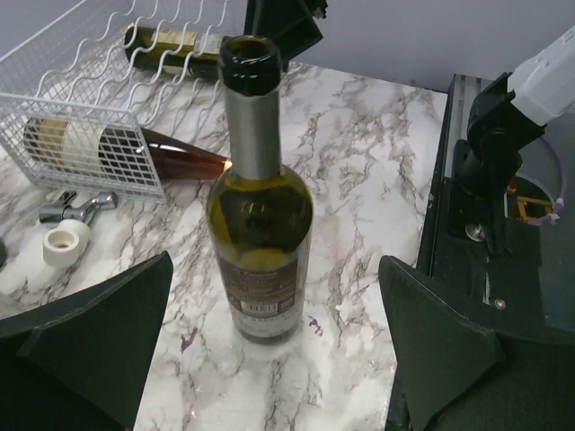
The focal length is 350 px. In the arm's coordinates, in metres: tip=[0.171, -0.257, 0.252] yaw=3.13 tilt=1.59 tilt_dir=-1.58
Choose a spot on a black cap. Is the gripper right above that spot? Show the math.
Black cap: pixel (250, 60)
Going straight down, the gripper lands at: (284, 405)
Gap right in the picture ≈ -0.010 m
Gap up in the picture ≈ 0.065 m
Picture right, in the arm's axes = (cos(yaw), sin(yaw)) = (cos(3.13), sin(3.13)) = (-1.000, 0.012)
Picture up, in the arm's axes = (-sin(yaw), cos(yaw)) = (-0.012, -1.000)
Move = gap right × picture right + gap up × picture up = -0.010 × (-1.000, 0.012) + 0.065 × (-0.012, -1.000) = (0.009, -0.065) m
Goal = tip + move = (0.171, -0.257) + (0.009, -0.065) = (0.180, -0.322) m
Length of the move = √(0.009² + (-0.065)²) = 0.066 m
Lined up (within 0.02 m)? 0.066 ≥ 0.02, so no
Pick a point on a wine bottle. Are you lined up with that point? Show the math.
Wine bottle: pixel (260, 206)
Going straight down, the gripper lands at: (284, 405)
Gap right in the picture ≈ -0.011 m
Gap up in the picture ≈ 0.060 m
Picture right, in the arm's axes = (cos(yaw), sin(yaw)) = (cos(3.13), sin(3.13)) = (-1.000, 0.012)
Picture up, in the arm's axes = (-sin(yaw), cos(yaw)) = (-0.012, -1.000)
Move = gap right × picture right + gap up × picture up = -0.011 × (-1.000, 0.012) + 0.060 × (-0.012, -1.000) = (0.010, -0.060) m
Goal = tip + move = (0.171, -0.257) + (0.010, -0.060) = (0.181, -0.317) m
Length of the move = √(0.010² + (-0.060)²) = 0.061 m
Lined up (within 0.02 m)? 0.061 ≥ 0.02, so no
